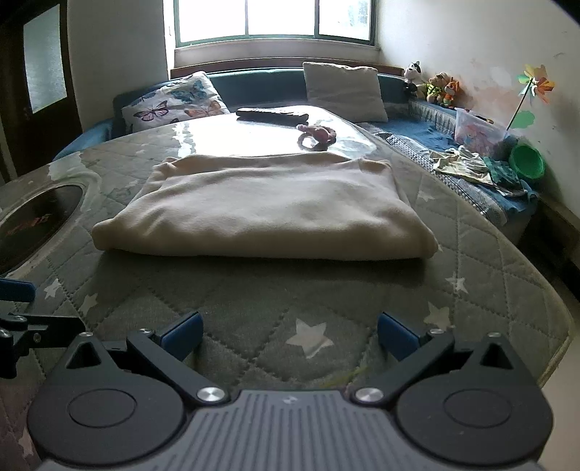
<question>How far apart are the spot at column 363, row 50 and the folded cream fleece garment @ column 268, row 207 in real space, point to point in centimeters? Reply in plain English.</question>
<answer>It's about 293.8 centimetres.</answer>
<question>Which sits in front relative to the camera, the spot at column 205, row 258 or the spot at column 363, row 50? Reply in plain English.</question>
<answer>That would be the spot at column 205, row 258.</answer>
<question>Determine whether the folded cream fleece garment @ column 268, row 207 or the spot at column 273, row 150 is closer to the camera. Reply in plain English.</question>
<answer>The folded cream fleece garment @ column 268, row 207 is nearer the lens.</answer>
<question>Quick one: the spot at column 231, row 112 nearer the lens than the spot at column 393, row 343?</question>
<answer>No.</answer>
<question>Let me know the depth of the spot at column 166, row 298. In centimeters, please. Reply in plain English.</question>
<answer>It's 17.1 centimetres away.</answer>
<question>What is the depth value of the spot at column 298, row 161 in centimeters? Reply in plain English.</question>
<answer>Estimated at 27.9 centimetres.</answer>
